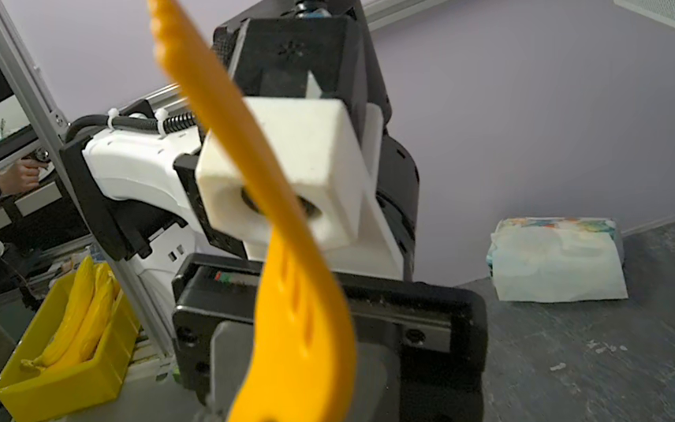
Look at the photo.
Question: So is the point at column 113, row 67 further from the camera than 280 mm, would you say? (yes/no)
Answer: Yes.

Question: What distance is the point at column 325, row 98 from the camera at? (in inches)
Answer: Roughly 4.4 in from the viewpoint.

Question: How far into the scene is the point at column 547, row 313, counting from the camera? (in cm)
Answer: I'd estimate 73.6 cm.

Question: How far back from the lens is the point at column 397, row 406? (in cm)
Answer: It's 16.0 cm away.

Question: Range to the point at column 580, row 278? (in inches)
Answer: It's about 27.9 in away.

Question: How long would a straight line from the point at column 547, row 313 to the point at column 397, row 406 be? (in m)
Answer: 0.624 m or so.

